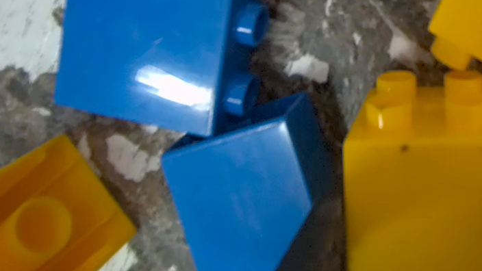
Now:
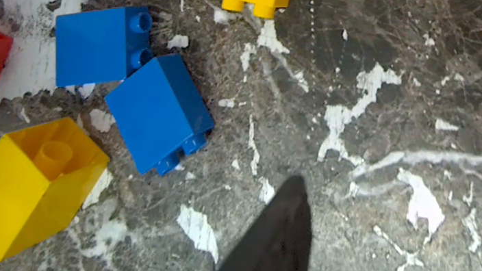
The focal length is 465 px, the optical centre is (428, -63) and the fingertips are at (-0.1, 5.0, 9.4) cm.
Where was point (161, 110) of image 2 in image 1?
[276, 224]
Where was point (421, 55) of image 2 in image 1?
out of view
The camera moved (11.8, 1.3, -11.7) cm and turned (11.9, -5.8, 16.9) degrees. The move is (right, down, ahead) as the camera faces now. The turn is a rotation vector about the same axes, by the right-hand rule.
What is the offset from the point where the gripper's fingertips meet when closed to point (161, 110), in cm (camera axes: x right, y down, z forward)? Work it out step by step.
Match in image 1: (276, 224)
Lens distortion: small
Corrected for the turn = (276, 224) rotated by (-11.9, 5.8, -16.9) degrees = (422, 403)
Shift in y = 403 − 110 = 293 px
Pixels from centre = 403 − (-63) = 466 px
Depth = (focal length × move down − pixels from centre × move ahead) ÷ shift = (465 × 1.3 − 466 × (-11.7)) ÷ 293 = (604.5 − (-5452.2)) ÷ 293 = 6056.7 ÷ 293 = 20.7 cm
Right of the camera ≈ -12.0 cm
Down from the camera ≈ 7.2 cm
From the fingertips = (right, down, depth) − fingertips = (-12.0, 7.2, 20.7) − (-0.1, 5.0, 9.4) = (-11.9, 2.2, 11.3) cm
Between the fingers? no
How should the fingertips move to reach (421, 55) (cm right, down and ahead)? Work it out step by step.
Match in image 1: out of view, so can't triangulate
Estimated depth ≈ 20.9 cm
Right of the camera ≈ -0.3 cm
Down from the camera ≈ 5.0 cm
From the fingertips = (right, down, depth) − fingertips = (-0.3, 5.0, 20.9) − (-0.1, 5.0, 9.4) = (-0.2, 0.0, 11.5) cm
Between the fingers? no
